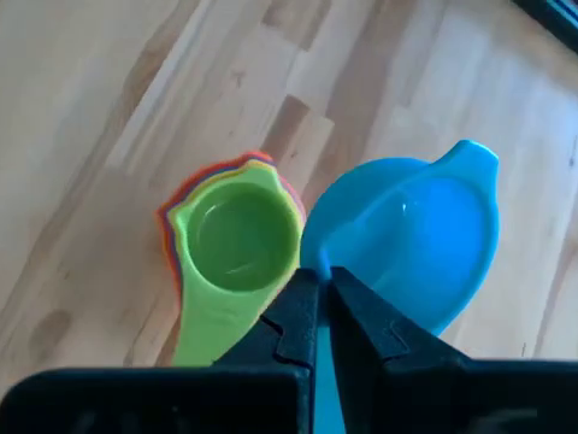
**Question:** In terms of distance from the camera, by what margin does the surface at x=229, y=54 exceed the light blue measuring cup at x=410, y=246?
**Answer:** ~0.164 metres.

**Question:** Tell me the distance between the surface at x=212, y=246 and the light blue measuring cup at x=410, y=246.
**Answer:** ~0.129 metres.

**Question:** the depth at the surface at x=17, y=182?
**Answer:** ~0.236 metres.

